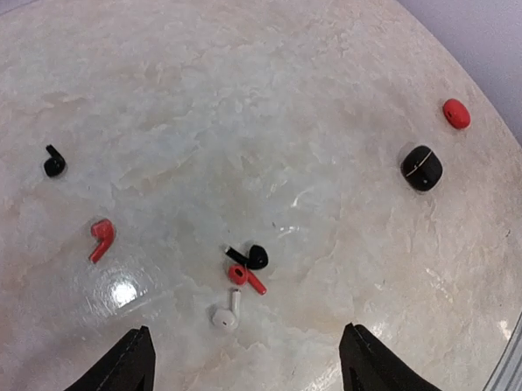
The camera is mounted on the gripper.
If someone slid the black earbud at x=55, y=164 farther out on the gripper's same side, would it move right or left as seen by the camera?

Left.

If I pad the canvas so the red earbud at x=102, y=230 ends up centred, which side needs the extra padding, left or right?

Left.

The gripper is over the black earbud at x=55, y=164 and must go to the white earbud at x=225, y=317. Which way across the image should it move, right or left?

Right.

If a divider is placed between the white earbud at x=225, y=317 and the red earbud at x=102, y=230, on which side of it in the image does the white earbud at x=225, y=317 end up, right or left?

Right.

